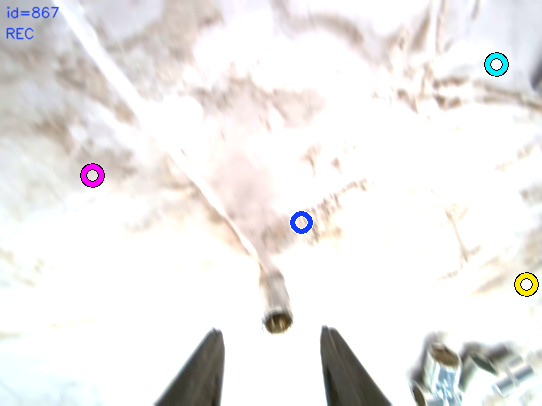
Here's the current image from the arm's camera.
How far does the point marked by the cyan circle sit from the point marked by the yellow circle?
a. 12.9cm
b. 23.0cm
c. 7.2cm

a

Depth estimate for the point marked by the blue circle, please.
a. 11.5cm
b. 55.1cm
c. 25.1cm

a

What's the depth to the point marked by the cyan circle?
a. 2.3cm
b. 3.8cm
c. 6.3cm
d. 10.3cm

d

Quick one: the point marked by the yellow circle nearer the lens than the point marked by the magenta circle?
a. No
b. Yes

a

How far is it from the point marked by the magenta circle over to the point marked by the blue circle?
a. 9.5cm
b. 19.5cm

a

